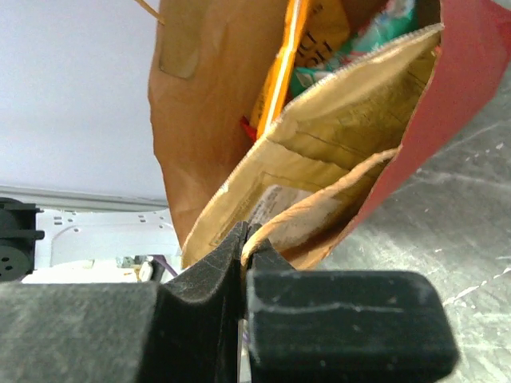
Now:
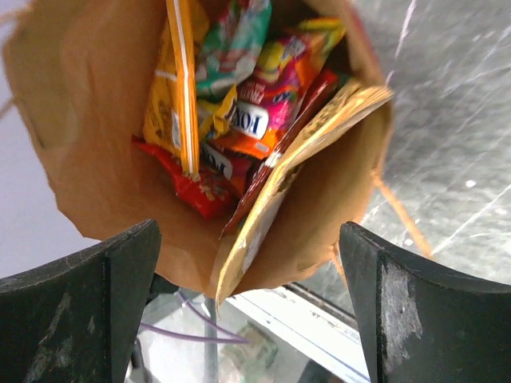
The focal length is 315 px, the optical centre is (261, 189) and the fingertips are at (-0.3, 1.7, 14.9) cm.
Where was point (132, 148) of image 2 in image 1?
[237, 126]
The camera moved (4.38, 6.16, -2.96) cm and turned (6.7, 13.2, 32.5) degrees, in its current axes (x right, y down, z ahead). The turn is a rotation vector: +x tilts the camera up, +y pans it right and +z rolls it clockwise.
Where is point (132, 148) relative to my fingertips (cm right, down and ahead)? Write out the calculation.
In image 1: (237, 126)
Lens distortion: small
Corrected for the turn = (237, 126) rotated by (-6.7, -13.2, -32.5) degrees = (144, 204)
Parallax in y = 204 - 148 = 56 px
Pixels from centre = 204 - 189 = 15 px
Depth = (focal length · move down - pixels from centre · move ahead) / parallax = (315 · 6.16 - 15 · (-2.96)) / 56 = (1940.4 - (-44.4)) / 56 = 1984.8 / 56 = 35.4 cm
Right of the camera = (x - centre x) · depth / focal length = (132 - 261) · 35.4 / 315 = -14.5 cm
Down from the camera = (y - centre y) · depth / focal length = (148 - 189) · 35.4 / 315 = -4.6 cm
From the fingertips = (right, down, depth) - fingertips = (-14.5, -4.6, 35.4) - (-0.3, 1.7, 14.9) = (-14.2, -6.3, 20.5) cm
Between the fingers? no
